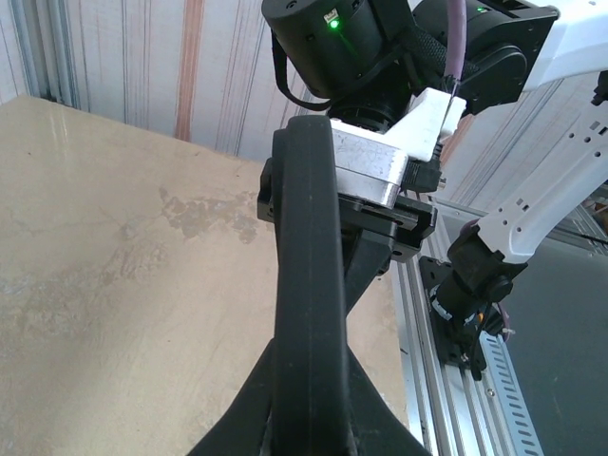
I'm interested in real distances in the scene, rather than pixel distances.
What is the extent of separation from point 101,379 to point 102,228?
0.703 feet

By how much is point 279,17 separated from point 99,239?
41.2 centimetres

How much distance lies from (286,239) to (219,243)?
0.486 m

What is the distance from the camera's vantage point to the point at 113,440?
1.093 feet

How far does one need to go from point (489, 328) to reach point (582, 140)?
31.6cm

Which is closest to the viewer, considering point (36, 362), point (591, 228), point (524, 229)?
point (36, 362)

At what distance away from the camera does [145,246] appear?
1.647ft

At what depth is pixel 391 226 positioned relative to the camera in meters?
0.195

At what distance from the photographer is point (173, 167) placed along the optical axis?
64.0 centimetres

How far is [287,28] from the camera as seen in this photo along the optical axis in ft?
0.635

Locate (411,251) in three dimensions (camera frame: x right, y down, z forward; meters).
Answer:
(0.064, 0.015, 0.213)

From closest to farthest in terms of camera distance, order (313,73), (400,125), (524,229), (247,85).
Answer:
(400,125), (313,73), (524,229), (247,85)

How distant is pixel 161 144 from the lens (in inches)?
26.63

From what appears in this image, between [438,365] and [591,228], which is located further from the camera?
[591,228]

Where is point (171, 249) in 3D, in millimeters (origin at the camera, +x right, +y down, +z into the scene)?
(-178, 33, 510)

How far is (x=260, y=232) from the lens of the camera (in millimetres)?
585

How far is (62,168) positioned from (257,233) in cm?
31.4

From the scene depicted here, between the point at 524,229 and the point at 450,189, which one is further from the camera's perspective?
the point at 450,189

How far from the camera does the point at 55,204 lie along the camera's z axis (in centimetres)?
50.7

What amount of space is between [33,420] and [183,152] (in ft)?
1.536

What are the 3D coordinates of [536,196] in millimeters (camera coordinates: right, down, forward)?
(271, -34, 421)

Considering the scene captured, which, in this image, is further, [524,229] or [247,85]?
[247,85]

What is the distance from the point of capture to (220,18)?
24.63 inches
